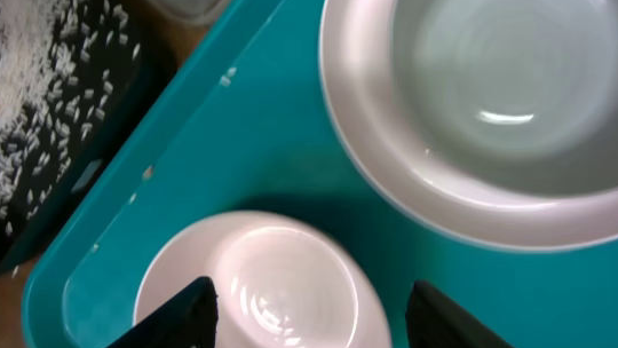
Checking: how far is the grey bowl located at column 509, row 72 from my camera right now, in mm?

175 mm

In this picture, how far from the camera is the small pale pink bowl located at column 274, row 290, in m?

0.208 m

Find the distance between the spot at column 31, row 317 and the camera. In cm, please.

23.1 cm

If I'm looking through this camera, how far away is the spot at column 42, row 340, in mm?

234 mm

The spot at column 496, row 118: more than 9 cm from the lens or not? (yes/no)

yes

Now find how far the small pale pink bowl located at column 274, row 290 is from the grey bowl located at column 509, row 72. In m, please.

0.165 m

